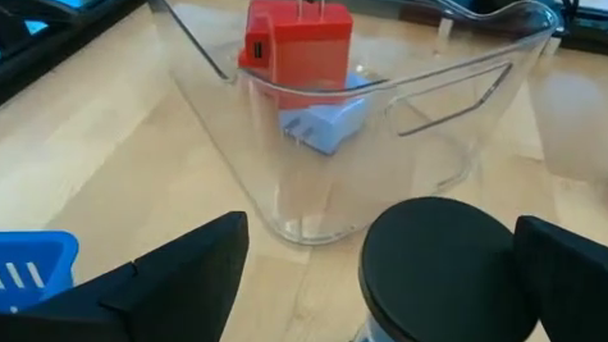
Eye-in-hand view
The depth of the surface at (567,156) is 282 millimeters.
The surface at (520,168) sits 272 millimeters from the camera.
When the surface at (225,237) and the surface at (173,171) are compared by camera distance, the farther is the surface at (173,171).
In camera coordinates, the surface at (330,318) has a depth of 197 millimeters.
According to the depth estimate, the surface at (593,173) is 270 millimeters from the camera.
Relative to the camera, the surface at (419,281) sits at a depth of 98 millimeters.
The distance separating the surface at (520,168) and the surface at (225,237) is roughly 243 millimeters.
